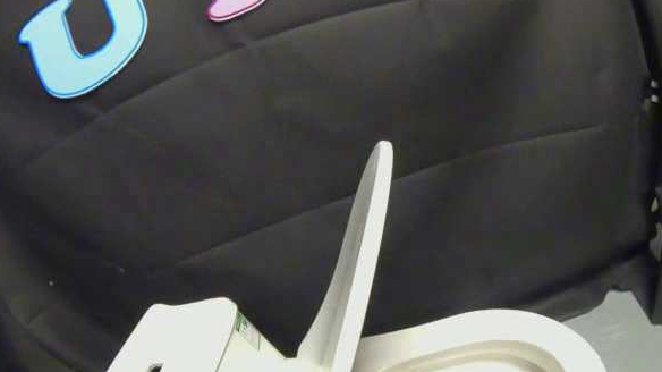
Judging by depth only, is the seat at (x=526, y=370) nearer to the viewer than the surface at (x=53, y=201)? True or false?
True.
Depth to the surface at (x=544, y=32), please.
24.6 in.
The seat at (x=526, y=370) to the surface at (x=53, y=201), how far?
39.8 in.
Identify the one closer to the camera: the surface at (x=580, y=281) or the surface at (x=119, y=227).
The surface at (x=119, y=227).
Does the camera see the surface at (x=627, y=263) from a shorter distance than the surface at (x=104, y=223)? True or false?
False.
